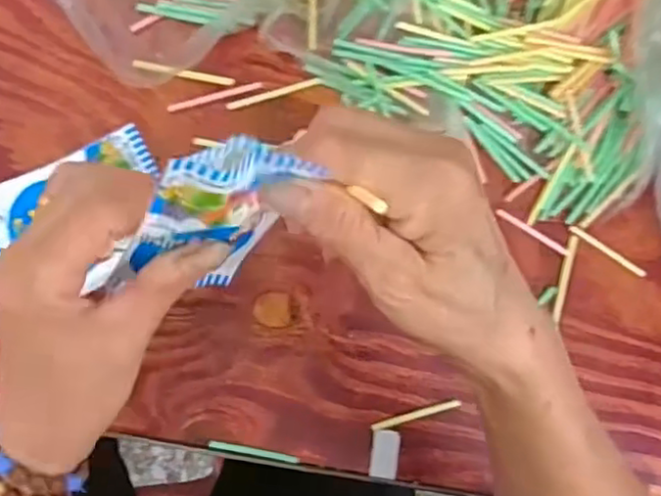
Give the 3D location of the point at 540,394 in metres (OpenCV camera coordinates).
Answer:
(0.087, 0.064, 0.280)

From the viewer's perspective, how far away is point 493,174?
467 millimetres

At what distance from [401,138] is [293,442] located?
0.223 metres

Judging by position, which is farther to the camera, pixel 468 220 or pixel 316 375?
pixel 316 375

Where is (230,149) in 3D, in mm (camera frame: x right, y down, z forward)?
(-35, -32, 226)

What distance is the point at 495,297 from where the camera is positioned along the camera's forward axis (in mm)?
265

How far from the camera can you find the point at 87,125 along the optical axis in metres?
0.397

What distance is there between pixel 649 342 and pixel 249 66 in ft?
1.086

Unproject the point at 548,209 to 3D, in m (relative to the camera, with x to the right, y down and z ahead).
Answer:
(0.144, -0.021, 0.473)

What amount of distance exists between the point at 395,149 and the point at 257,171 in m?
0.052

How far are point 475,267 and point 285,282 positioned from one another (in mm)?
179

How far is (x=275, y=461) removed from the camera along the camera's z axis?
39.6 centimetres

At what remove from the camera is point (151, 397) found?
37.7 cm

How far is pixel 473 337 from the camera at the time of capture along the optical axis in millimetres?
269

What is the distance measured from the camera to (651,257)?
1.597ft

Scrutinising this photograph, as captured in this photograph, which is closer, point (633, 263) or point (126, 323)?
point (126, 323)

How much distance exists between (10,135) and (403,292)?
259 mm

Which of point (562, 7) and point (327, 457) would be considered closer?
point (327, 457)

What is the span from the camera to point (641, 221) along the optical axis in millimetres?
482

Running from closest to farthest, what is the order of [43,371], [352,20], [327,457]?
[43,371]
[327,457]
[352,20]

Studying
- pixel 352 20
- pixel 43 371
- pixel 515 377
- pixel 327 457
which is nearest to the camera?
pixel 43 371

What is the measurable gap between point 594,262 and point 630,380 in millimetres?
90

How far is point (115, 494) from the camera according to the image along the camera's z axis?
1.633ft
